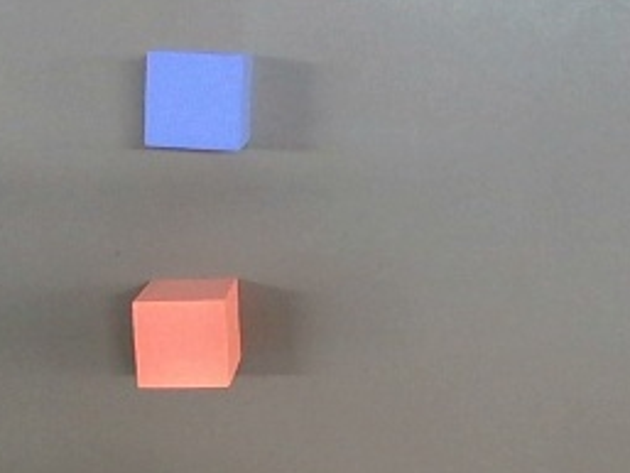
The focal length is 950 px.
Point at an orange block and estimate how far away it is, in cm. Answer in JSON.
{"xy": [185, 317], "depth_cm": 62.3}
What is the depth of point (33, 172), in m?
0.668
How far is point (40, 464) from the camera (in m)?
0.710
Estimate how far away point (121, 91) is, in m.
0.654
